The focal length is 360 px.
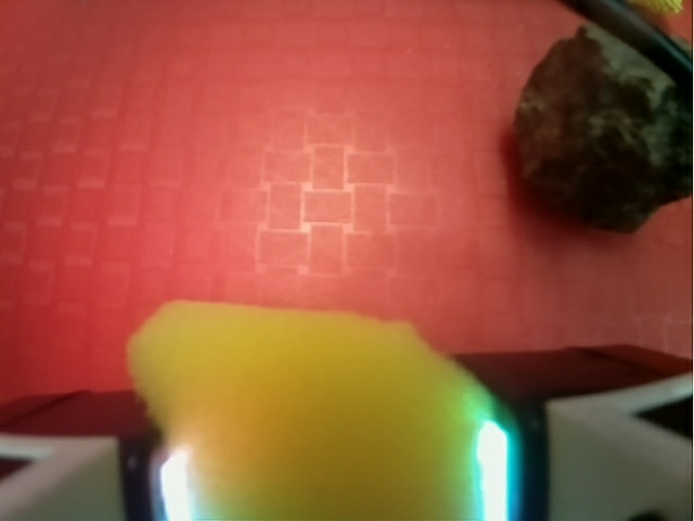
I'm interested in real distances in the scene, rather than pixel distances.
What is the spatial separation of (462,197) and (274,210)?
0.037m

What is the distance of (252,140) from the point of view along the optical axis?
0.235 feet

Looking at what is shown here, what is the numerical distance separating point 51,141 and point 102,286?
3.5 centimetres

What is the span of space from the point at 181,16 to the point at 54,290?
6.5cm

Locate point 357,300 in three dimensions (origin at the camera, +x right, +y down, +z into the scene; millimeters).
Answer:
(5, 6, 67)

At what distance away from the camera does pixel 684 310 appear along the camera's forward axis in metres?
0.066

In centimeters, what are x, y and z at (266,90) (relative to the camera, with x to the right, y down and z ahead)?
(-1.3, -3.6, 7.3)

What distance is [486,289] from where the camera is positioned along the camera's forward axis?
0.220ft

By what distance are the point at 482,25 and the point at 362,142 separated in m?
0.039

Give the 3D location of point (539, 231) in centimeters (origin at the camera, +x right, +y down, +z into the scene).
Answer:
(4.1, -0.7, 6.8)

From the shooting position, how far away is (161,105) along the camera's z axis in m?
0.073

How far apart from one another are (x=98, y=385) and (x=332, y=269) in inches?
1.96

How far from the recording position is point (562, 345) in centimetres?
6.6

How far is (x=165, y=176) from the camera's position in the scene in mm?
71

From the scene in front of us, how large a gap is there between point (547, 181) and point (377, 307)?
0.124 ft

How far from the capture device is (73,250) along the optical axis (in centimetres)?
6.9

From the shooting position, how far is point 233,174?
0.071m

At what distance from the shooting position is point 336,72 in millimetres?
73
